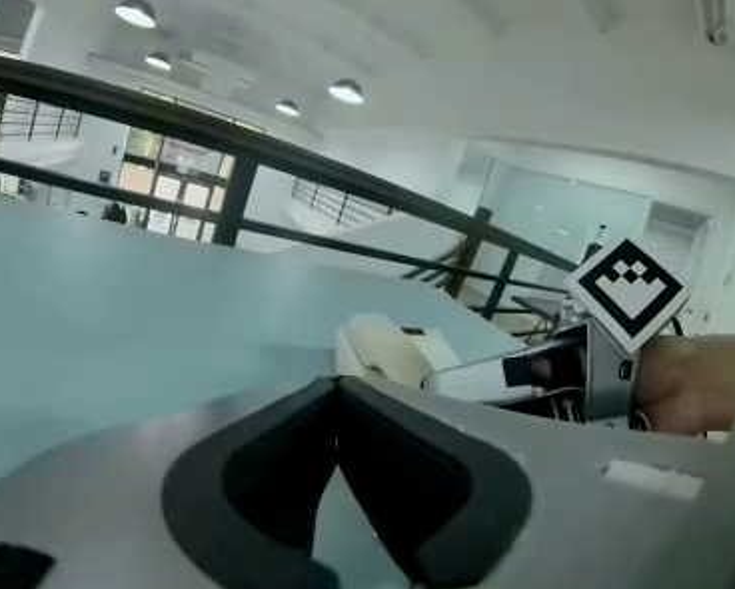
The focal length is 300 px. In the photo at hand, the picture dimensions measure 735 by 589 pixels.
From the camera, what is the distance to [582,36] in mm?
2316

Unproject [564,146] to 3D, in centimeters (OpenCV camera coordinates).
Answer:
(224.3, -152.0, 279.0)

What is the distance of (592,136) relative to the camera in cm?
250.4

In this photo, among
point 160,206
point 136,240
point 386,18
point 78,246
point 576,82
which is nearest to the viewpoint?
point 78,246

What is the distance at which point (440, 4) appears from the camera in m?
2.798

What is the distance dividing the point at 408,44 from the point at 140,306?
549.6 cm

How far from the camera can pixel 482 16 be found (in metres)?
2.771

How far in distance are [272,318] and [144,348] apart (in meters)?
0.209

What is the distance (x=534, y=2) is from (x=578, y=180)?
2.851 metres

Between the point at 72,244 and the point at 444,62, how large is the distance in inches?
205.42

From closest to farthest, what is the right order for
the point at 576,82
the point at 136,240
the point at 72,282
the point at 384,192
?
the point at 72,282 → the point at 136,240 → the point at 384,192 → the point at 576,82

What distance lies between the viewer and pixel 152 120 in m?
0.491

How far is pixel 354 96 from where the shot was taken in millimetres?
3932

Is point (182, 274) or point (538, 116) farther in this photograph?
point (538, 116)

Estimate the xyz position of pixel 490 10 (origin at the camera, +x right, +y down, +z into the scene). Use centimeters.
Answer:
(170.6, -348.4, 264.8)

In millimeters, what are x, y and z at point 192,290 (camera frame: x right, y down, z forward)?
(-277, 3, 440)

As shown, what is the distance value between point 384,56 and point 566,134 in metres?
3.628

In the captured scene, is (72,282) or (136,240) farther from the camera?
(136,240)

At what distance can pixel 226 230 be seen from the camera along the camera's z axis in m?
0.696

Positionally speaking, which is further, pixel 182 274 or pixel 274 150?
pixel 274 150

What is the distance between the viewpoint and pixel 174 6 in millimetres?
3243

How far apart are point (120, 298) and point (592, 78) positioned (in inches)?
164.78

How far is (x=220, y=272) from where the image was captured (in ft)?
1.771
